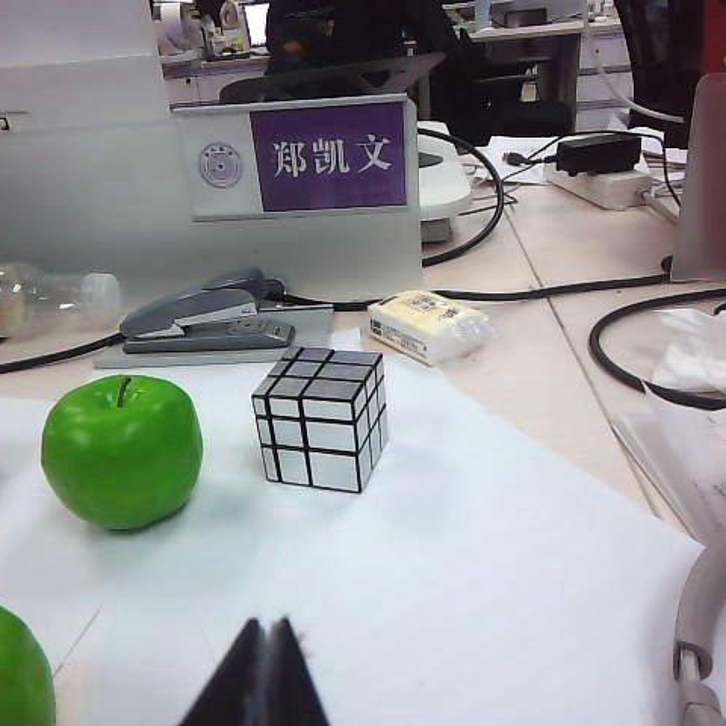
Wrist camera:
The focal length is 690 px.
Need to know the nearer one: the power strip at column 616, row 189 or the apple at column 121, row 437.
The apple.

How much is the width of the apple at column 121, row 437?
~8 centimetres.

